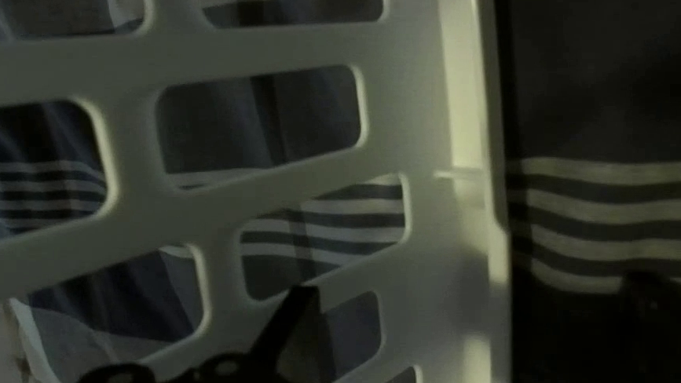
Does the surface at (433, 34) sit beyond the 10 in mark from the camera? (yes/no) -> no
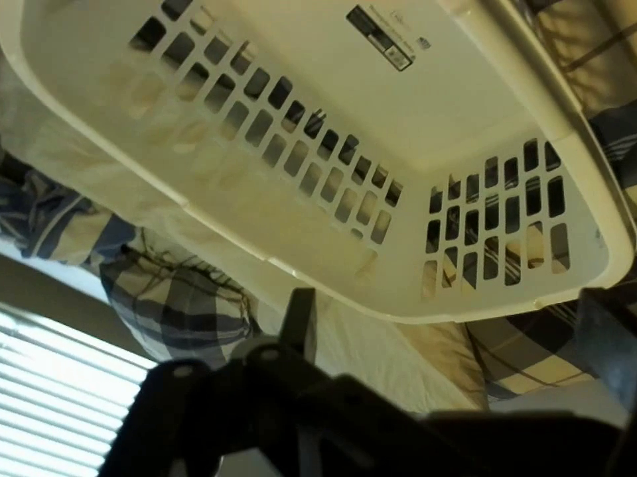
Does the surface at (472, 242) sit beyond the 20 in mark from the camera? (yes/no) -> yes
